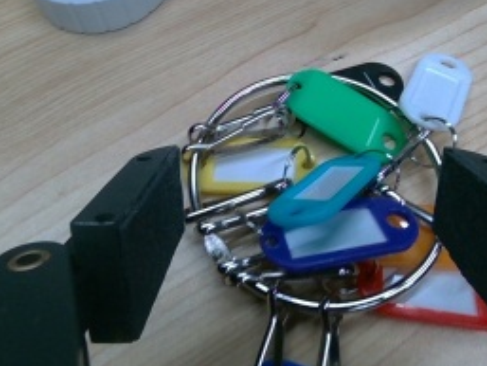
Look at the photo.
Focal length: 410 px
Please tell me the depth of the green tag located at x=347, y=118 as seen from the camera. Report lengths in cm. Digits only. Answer: 15
Please tell me the depth of the blue key tag located at x=313, y=200 as seen from the camera. Report lengths in cm. Digits only. Answer: 12
What's the biggest dimension of the green tag located at x=347, y=118 in cm? Digits only. Answer: 5
Using depth, how far is the green tag located at x=347, y=118 from the blue key tag located at x=313, y=200 in cm? Digits only. Answer: 4
